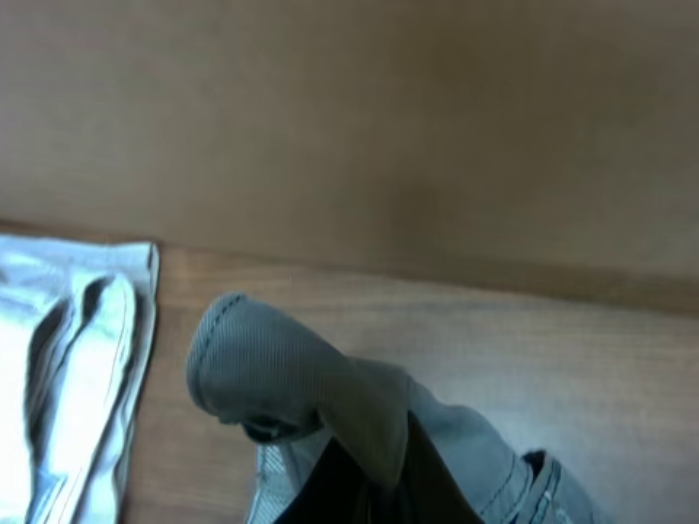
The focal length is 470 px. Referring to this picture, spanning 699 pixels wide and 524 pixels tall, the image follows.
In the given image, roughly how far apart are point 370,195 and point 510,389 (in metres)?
0.166

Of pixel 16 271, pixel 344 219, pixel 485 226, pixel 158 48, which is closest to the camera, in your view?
pixel 158 48

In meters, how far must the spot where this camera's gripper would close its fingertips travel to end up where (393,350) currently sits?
0.228

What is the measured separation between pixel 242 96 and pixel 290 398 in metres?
0.130

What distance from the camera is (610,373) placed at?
0.988ft

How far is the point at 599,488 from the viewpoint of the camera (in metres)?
0.273

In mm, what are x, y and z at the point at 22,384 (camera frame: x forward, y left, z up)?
(274, 181, -68)

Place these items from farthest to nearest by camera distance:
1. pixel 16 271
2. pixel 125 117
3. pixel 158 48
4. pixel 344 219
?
1. pixel 16 271
2. pixel 344 219
3. pixel 125 117
4. pixel 158 48

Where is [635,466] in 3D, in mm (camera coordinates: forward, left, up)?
(276, -176, -126)

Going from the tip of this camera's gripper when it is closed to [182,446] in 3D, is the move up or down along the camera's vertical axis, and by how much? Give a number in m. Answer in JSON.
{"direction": "down", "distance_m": 0.082}

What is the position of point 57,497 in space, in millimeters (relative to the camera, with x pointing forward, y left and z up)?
(273, 162, -131)

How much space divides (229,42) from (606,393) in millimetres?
295

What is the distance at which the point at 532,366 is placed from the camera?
0.307m

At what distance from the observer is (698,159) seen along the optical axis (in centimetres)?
16.2

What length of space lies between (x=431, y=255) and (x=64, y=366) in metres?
0.235

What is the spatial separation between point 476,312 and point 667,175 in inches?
6.74

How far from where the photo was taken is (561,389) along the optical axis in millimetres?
299

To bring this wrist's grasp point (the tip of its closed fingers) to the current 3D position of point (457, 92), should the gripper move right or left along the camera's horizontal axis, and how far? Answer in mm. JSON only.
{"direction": "right", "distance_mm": 30}

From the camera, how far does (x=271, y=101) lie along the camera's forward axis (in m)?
0.178

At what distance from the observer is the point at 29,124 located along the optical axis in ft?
0.740

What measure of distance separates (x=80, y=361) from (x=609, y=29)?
32.0 cm

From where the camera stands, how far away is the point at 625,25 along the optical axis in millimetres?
120

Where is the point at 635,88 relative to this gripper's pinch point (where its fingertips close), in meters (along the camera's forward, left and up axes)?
(0.043, -0.082, 0.087)

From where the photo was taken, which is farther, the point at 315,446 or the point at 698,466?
the point at 698,466

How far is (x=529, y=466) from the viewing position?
0.920 feet

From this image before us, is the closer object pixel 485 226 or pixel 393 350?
pixel 485 226

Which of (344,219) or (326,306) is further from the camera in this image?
(326,306)
